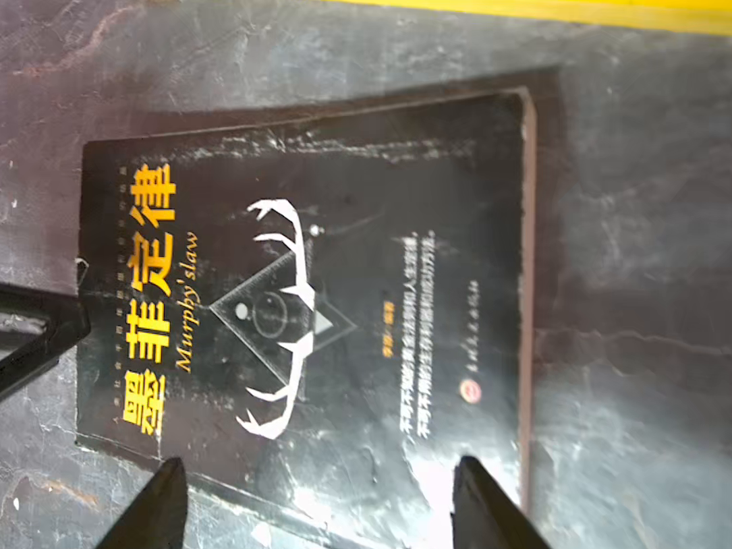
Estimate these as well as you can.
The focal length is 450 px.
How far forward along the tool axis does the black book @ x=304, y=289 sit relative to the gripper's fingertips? 8.3 centimeters from the fingertips.
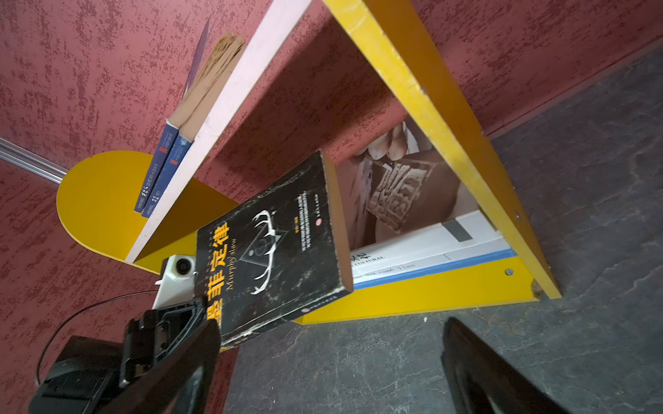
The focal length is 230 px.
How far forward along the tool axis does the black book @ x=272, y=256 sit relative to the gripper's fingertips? 11.9 centimeters from the fingertips.
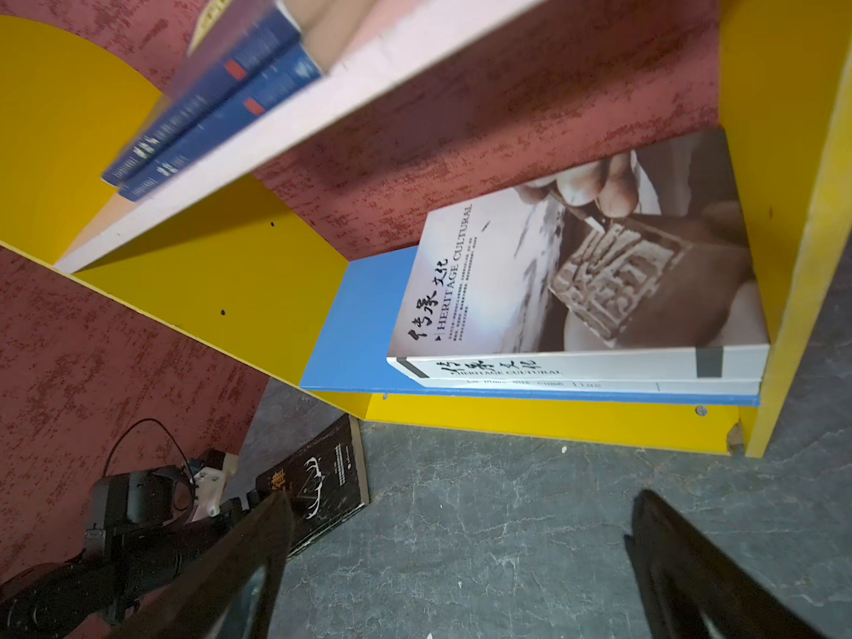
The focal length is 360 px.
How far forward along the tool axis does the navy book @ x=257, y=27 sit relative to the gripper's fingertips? 6.6 centimeters from the fingertips.
